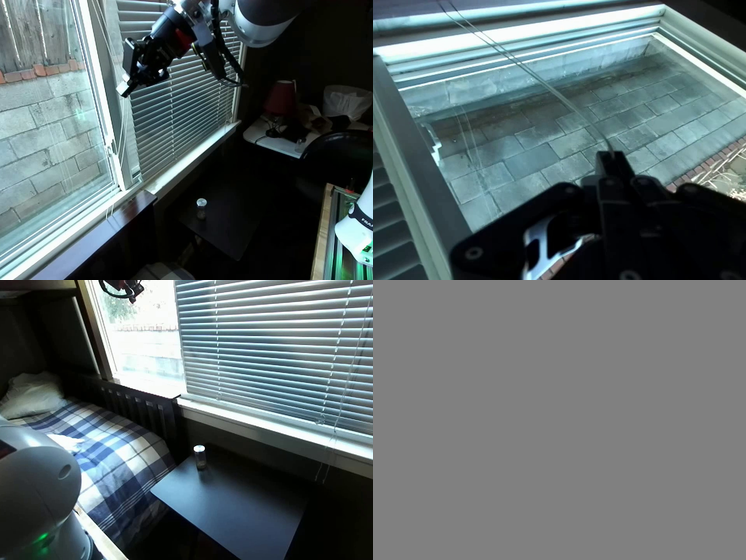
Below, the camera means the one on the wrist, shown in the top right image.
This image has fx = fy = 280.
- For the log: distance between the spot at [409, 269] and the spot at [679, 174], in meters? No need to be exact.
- My estimate is 2.32 meters.
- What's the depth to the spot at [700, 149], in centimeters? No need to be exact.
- About 252 centimeters from the camera.
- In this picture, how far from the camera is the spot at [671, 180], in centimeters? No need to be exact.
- About 221 centimeters from the camera.
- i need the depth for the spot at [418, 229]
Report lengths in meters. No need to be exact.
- Roughly 0.26 meters.
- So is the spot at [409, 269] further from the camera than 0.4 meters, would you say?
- no
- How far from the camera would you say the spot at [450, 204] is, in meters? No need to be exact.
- It's roughly 0.30 meters from the lens.
